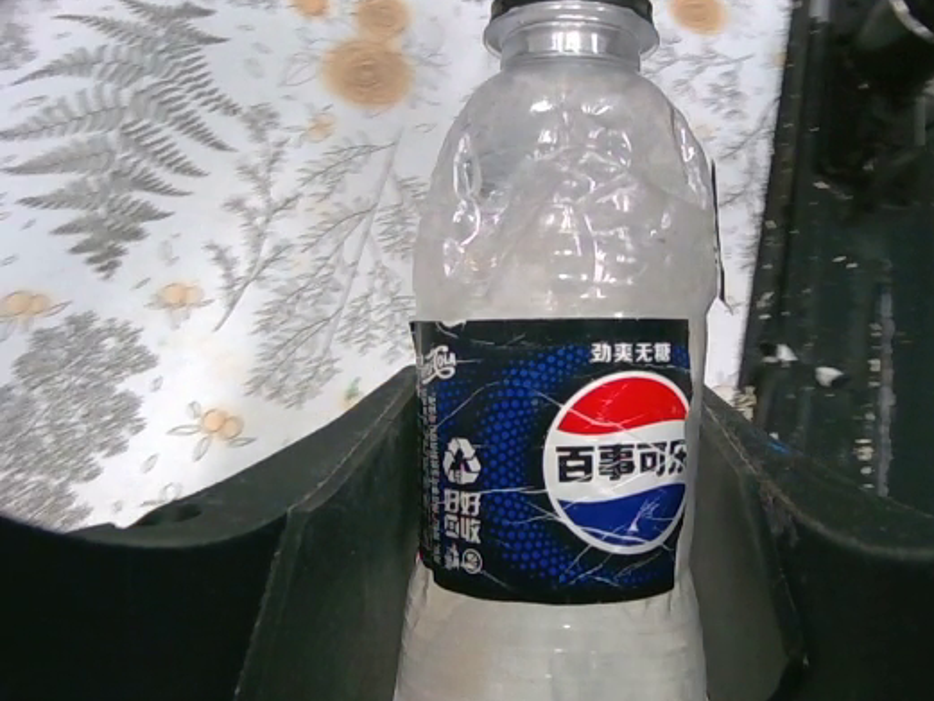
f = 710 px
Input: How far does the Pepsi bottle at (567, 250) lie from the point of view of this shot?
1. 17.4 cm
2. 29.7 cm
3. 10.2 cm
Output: 3
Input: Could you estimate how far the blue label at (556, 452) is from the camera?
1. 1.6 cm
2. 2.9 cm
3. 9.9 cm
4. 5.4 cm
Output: 3
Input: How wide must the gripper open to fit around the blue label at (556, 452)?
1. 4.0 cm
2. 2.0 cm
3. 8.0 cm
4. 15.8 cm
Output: 1
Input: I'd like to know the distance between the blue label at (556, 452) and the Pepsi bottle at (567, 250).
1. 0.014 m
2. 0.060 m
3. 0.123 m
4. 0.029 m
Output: 4
